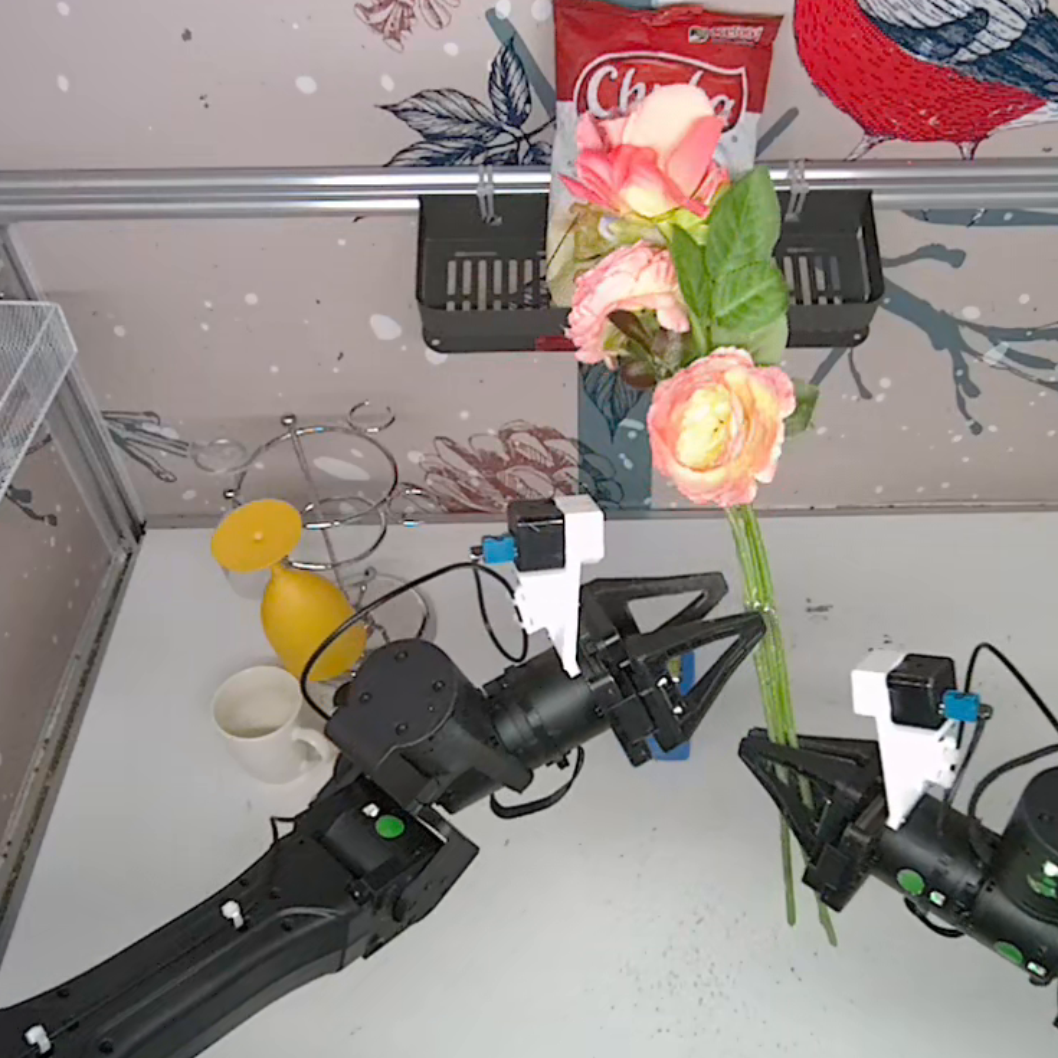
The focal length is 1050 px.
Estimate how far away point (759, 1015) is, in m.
0.87
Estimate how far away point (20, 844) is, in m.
1.02
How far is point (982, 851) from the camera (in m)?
0.58
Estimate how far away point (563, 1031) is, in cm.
85.5
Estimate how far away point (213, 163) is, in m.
0.94
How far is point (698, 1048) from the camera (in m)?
0.85
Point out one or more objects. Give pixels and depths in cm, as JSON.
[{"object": "white ceramic mug", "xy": [255, 711], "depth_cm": 98.4}]
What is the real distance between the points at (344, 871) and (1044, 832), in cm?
34.2
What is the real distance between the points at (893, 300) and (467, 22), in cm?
49.9
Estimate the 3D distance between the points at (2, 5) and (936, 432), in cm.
98.9
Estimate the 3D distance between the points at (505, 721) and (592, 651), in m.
0.06
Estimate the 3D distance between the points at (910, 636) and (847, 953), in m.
0.38
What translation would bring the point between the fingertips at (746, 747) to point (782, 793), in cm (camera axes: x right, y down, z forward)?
1.9, 2.6, -1.5
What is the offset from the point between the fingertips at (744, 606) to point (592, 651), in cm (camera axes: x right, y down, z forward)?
-8.8, 2.4, -2.9
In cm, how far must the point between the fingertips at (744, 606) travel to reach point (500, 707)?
15.1
